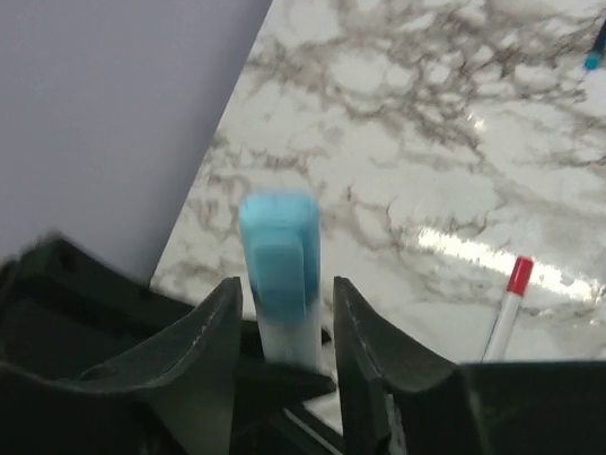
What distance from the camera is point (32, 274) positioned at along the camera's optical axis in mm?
152

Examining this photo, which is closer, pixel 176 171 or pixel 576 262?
pixel 576 262

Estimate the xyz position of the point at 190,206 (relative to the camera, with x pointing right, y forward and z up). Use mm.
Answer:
(-155, 611, 29)

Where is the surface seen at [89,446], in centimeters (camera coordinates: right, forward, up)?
(-2.4, 5.0, -2.5)

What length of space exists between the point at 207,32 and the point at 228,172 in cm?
19.8

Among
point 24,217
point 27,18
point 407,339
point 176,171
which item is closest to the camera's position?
point 407,339

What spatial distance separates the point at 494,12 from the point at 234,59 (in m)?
0.364

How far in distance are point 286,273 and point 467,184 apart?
31.1 cm

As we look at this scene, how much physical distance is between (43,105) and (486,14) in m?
0.478

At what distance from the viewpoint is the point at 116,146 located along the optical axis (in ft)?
1.852

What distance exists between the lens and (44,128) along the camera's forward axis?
497mm

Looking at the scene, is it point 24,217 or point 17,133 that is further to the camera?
point 24,217

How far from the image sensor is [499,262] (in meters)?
0.367

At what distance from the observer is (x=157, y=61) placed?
56.8 cm

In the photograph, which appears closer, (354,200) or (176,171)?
(354,200)

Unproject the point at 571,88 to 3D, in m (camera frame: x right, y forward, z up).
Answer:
(0.227, 0.370, 0.117)

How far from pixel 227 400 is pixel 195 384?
3.6 cm

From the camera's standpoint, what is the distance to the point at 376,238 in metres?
0.438

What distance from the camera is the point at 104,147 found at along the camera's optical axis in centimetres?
55.4

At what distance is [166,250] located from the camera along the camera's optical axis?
0.616 meters

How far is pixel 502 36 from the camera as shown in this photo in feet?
1.368

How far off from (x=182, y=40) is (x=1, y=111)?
9.22 inches

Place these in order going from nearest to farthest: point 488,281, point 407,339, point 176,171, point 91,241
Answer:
point 407,339 < point 488,281 < point 91,241 < point 176,171
